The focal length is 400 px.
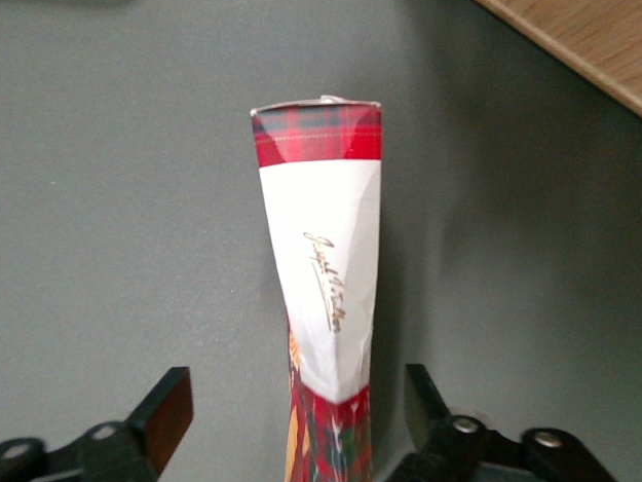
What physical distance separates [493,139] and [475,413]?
0.524 ft

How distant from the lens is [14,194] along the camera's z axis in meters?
0.228

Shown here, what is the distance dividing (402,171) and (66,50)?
0.196m

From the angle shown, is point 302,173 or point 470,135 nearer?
point 302,173

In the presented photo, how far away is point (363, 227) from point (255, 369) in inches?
5.99

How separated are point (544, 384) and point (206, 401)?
0.203 m

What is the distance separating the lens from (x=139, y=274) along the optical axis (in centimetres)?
23.1

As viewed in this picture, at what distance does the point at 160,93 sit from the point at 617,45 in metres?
0.224

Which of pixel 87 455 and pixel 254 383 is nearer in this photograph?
pixel 87 455

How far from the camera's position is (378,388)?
0.776ft

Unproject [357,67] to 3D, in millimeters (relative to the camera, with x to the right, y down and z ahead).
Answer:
(20, -95, 218)

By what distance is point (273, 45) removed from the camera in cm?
21.8

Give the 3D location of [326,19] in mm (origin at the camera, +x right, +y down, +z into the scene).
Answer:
(3, -120, 216)

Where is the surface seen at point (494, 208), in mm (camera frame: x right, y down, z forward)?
(99, -19, 225)

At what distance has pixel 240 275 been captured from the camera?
0.757 feet

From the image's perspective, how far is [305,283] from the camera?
0.119 meters

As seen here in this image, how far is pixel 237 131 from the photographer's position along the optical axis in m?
0.223

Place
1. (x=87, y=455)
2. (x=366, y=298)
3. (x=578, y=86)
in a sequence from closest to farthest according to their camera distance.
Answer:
(x=87, y=455), (x=366, y=298), (x=578, y=86)

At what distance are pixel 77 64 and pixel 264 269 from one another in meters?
0.153

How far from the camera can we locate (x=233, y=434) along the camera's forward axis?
240 mm

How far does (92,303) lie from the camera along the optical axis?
0.233 metres

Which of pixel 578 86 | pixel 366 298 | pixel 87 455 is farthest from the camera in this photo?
pixel 578 86

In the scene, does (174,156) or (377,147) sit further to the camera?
(174,156)
